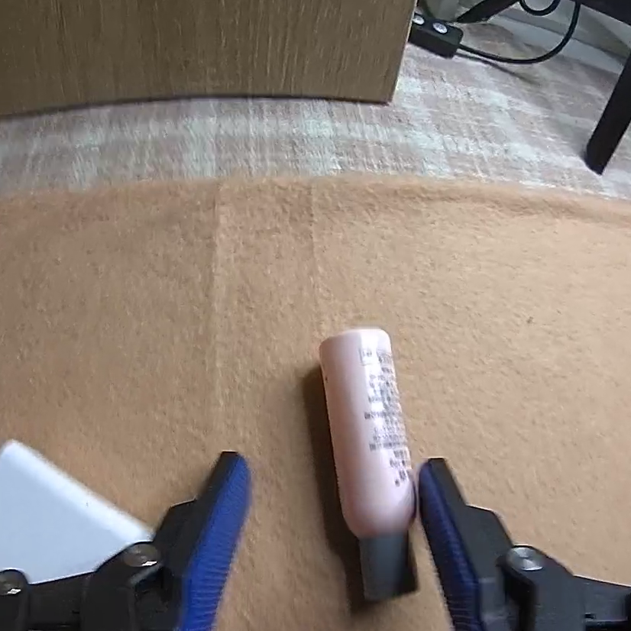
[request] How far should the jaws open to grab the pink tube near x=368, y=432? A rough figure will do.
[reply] About 2 centimeters
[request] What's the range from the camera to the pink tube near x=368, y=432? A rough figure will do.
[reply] About 12 centimeters
